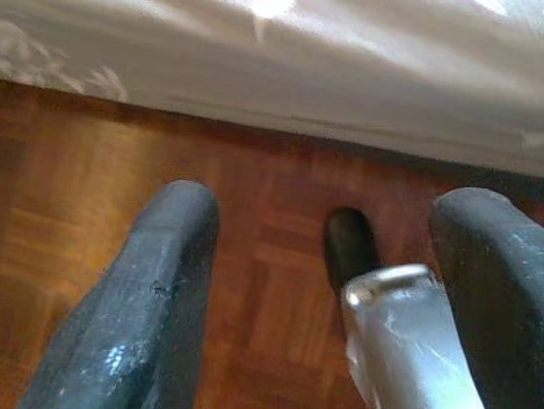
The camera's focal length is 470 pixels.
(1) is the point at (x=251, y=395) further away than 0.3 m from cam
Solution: yep
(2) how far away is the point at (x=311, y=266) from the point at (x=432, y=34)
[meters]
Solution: 0.473 m
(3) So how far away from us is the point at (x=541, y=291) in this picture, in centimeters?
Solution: 6.4 cm
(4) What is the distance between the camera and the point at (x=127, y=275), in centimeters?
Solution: 6.6 cm
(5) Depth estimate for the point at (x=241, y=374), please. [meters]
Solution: 0.692 m
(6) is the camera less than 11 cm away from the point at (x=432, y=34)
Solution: nope
